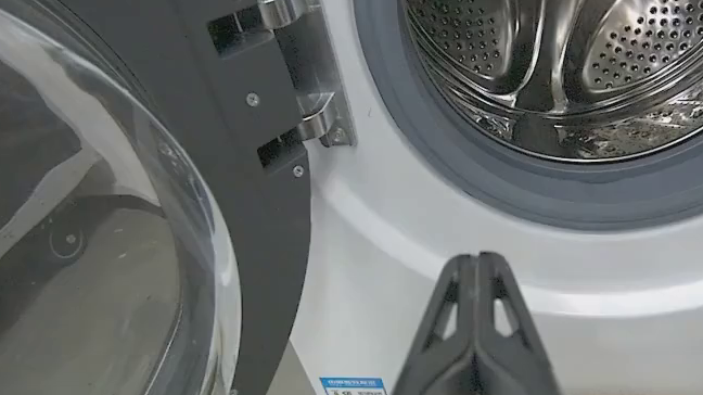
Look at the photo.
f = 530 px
point 629,205/point 394,268 farther from lens: Point 394,268.
point 91,204 z-depth: 331 mm.
measured depth of point 352,190: 482 mm.
closer to viewer point 576,239 vs point 260,59: Point 260,59.
line length point 91,204 to point 679,239: 426 mm.
point 352,190 ↔ point 394,268 distance: 81 mm.
point 679,239 observed depth: 409 mm.
